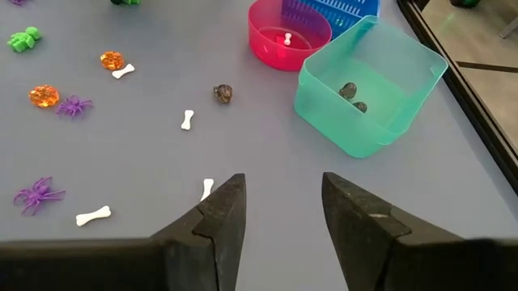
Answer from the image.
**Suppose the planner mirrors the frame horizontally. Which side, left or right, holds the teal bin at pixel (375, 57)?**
left

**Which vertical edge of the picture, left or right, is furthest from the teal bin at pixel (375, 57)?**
left

